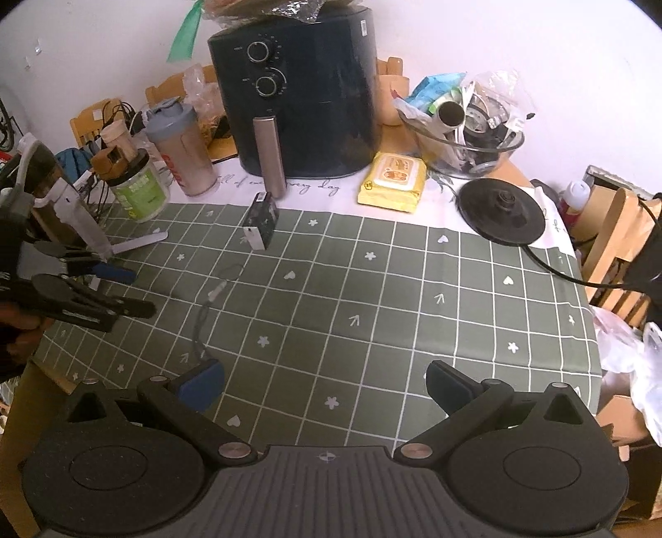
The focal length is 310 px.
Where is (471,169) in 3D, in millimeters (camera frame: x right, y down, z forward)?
(237, -195, 443)

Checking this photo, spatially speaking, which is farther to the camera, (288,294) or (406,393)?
(288,294)

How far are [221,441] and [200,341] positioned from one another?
342mm

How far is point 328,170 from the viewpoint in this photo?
49.4 cm

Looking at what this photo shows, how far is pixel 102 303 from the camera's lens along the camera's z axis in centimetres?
22.6

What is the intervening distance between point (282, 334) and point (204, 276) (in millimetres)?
157

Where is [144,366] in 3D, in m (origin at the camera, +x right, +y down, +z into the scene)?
(-0.244, 0.105, 0.354)

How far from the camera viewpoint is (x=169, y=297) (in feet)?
1.351

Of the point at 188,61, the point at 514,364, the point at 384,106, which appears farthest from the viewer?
the point at 188,61

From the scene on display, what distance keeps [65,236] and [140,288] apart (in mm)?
298

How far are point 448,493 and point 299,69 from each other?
1.484 ft

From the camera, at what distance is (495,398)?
0.244ft

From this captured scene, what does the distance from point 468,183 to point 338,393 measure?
15.39 inches

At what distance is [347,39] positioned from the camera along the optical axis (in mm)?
322

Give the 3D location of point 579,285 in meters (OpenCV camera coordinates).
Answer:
(0.369, -0.003, 0.342)

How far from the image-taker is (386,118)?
589 mm

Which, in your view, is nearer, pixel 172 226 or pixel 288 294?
pixel 288 294

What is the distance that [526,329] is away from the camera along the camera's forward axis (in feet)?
1.060

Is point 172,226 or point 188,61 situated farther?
point 188,61

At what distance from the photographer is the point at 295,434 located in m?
0.295

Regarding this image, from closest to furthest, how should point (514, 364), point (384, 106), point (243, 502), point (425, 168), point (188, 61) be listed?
point (243, 502)
point (514, 364)
point (425, 168)
point (384, 106)
point (188, 61)

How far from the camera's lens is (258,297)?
0.395 m

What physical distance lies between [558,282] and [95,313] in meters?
0.545
